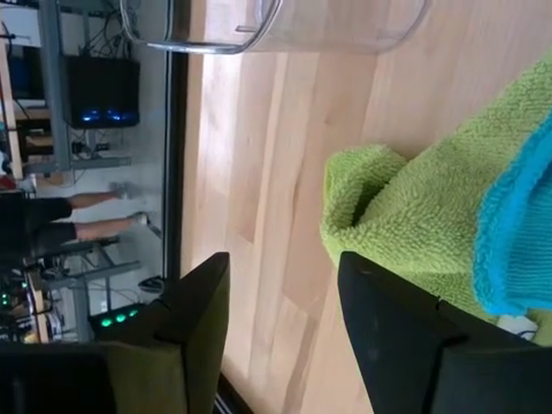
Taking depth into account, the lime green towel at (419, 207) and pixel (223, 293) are 9.9 cm apart.
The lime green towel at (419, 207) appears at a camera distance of 15.6 cm.
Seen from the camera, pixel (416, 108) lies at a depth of 21.3 cm.
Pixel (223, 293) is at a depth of 9.1 cm.
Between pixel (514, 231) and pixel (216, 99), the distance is 29.8 cm.
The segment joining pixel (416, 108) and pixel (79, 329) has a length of 350.0 cm.
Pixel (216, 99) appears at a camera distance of 36.7 cm.
